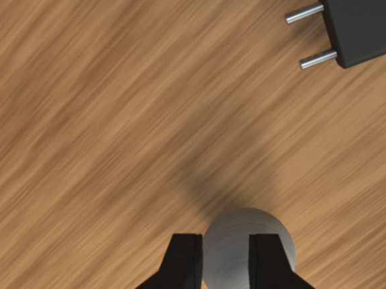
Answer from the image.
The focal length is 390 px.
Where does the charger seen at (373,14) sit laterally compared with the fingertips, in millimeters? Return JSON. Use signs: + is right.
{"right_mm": 55}
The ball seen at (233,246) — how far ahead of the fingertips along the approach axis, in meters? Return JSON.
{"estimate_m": 0.015}
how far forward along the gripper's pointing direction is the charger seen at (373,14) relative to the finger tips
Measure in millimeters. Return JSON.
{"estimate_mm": 36}
